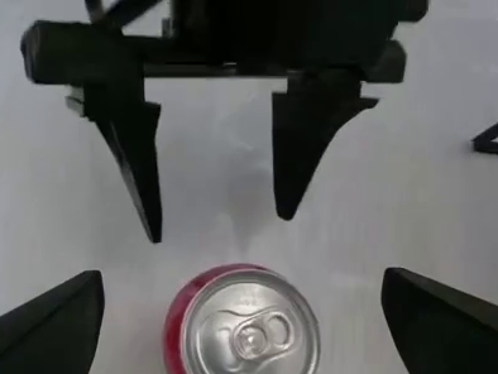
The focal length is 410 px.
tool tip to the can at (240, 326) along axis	1.4 inches.
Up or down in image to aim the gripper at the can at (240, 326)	Down.
